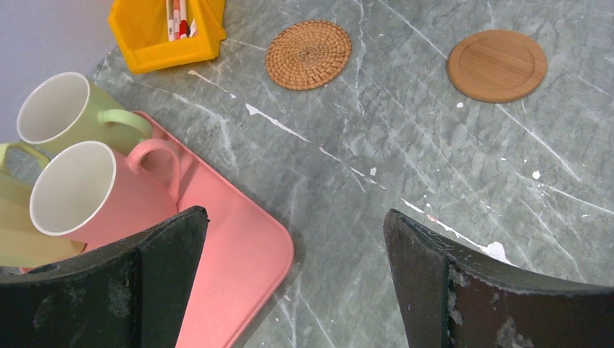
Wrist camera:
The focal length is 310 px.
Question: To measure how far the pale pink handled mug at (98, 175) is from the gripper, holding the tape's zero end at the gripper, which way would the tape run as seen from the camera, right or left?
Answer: Left

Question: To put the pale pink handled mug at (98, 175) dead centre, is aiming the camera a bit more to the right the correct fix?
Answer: No

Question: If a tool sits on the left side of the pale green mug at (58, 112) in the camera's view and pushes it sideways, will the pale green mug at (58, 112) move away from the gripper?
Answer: No

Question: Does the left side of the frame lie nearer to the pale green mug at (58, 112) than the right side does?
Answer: Yes

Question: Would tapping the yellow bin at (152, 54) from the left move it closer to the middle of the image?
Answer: Yes

